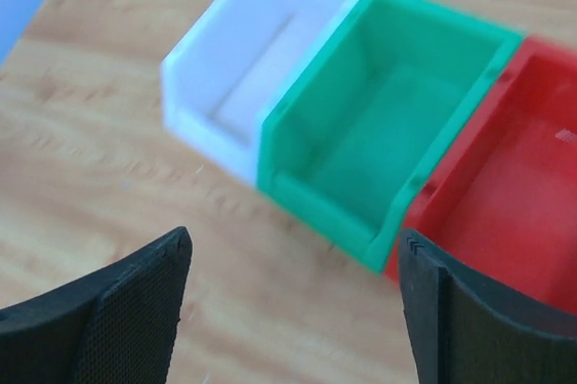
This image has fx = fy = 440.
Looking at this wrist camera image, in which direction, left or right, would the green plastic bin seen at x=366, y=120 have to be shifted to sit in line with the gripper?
Left
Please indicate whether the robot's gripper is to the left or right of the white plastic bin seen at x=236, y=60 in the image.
Right
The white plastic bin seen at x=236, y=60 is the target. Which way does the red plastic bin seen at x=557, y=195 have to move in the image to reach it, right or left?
Left
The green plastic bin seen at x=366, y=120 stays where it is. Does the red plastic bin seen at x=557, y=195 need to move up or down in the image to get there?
Up
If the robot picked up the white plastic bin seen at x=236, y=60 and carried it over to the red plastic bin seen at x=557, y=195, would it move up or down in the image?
Down
